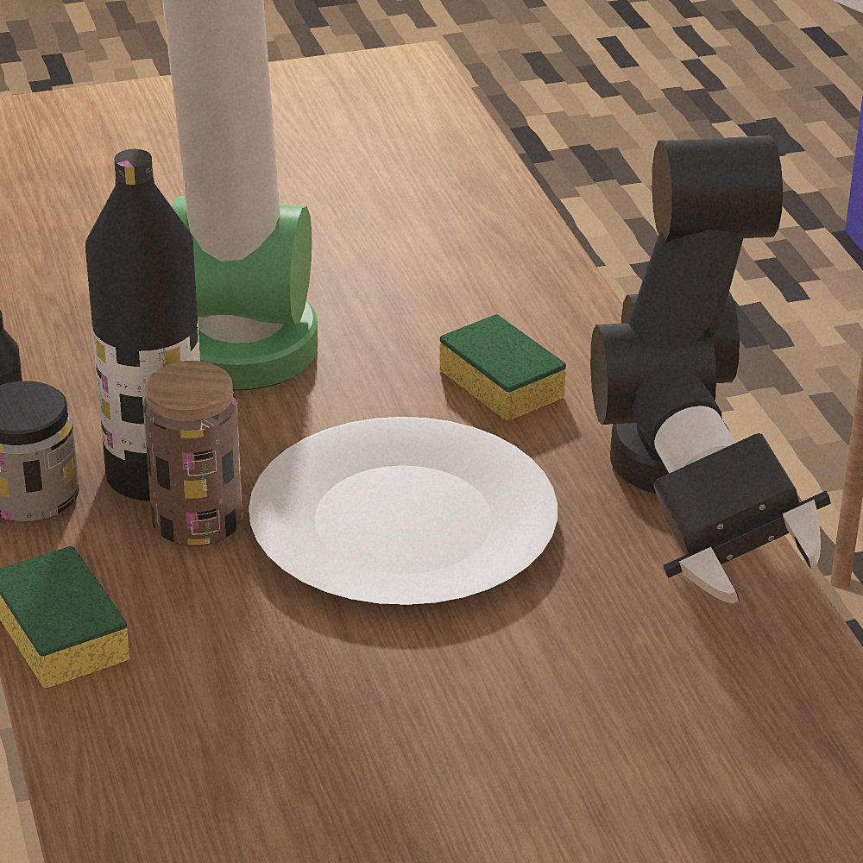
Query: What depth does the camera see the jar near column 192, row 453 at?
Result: Approx. 189 centimetres
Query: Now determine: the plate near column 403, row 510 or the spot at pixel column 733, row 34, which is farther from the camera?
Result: The spot at pixel column 733, row 34
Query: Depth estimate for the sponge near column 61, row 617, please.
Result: Approx. 181 centimetres
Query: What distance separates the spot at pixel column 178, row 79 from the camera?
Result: Approx. 196 centimetres
